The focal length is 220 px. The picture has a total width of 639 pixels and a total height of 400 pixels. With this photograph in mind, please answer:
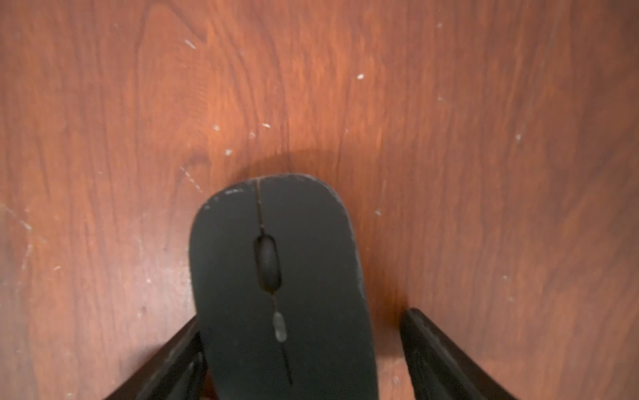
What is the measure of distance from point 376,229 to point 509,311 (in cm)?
7.3

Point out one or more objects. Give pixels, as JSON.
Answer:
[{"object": "black mouse", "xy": [280, 287]}]

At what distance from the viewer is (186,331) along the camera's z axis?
8.0cm

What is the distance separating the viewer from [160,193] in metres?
0.09

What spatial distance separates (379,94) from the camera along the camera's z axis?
0.277ft

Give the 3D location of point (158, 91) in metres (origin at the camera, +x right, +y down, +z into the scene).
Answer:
(-0.055, -0.036, 0.083)

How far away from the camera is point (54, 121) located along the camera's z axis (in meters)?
0.08

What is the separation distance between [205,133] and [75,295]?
8.7cm

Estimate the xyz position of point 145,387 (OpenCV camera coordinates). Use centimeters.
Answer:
(-4.4, 4.8, 6.0)

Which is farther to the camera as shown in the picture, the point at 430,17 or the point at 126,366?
the point at 126,366

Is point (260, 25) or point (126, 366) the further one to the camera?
point (126, 366)

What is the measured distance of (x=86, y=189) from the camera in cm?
8.8

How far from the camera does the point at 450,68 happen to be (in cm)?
8.3

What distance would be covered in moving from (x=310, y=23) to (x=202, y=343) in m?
0.11

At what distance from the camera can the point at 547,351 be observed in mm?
105

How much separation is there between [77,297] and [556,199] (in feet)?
0.68

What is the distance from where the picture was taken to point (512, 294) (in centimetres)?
9.9
